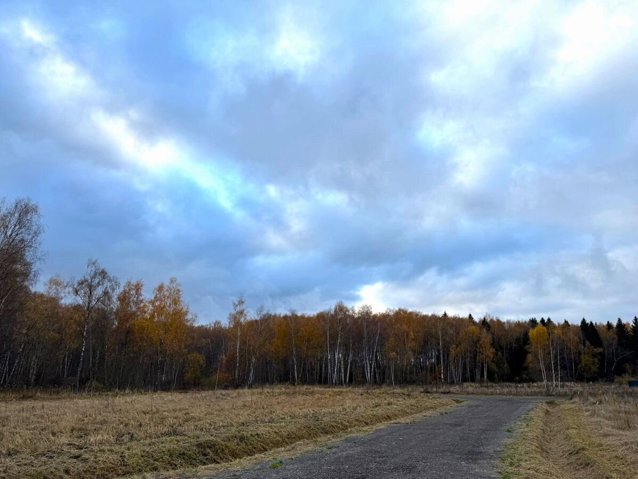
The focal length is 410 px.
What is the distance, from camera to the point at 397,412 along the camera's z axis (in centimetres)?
2607

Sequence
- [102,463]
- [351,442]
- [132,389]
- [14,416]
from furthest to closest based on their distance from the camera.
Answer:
[132,389] > [14,416] > [351,442] > [102,463]

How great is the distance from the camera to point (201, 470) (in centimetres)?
1136

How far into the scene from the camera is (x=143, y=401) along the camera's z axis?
102ft

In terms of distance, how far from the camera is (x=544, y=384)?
66294mm

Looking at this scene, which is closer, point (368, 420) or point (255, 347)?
point (368, 420)

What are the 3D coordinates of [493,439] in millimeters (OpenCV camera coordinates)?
(7194, 8276, 16753)

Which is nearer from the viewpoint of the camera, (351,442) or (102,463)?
(102,463)

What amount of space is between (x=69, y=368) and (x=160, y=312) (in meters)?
28.4

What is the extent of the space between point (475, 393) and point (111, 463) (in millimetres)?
50358

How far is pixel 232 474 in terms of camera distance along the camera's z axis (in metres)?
10.8

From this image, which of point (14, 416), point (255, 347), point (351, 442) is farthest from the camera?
point (255, 347)

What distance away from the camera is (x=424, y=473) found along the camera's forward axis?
10.8 metres

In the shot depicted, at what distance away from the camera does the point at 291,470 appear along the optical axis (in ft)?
36.9

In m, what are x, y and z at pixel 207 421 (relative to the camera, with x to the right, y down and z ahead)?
(-4.85, 7.96, 17.85)

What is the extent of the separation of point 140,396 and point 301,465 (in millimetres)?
32694

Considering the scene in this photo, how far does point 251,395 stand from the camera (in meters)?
40.2

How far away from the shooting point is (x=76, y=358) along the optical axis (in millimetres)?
75211

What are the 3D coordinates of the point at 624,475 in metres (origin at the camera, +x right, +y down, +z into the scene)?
(7.95, 6.12, 10.49)

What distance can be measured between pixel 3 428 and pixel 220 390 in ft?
128

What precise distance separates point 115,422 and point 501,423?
1935cm

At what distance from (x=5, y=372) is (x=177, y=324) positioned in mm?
19675

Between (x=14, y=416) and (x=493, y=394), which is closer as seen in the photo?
(x=14, y=416)
